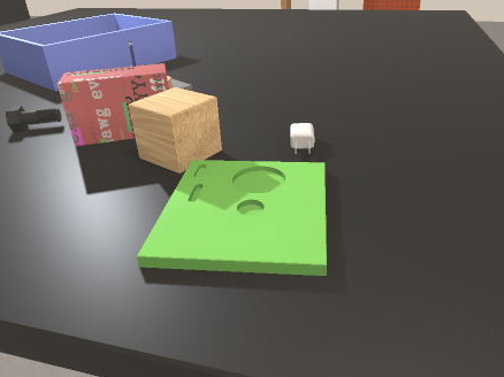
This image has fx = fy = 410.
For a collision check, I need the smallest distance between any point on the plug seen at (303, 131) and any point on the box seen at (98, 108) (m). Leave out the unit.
0.125
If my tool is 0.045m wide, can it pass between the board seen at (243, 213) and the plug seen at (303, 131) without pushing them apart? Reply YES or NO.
NO
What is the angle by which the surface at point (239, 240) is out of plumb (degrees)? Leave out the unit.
90
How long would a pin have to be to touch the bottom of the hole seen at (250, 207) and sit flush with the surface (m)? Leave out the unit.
0.005
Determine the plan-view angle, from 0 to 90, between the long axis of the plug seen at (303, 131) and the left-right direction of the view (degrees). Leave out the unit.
85
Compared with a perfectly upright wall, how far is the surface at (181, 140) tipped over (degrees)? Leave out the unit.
1
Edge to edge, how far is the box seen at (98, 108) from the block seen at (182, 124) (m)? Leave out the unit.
0.016
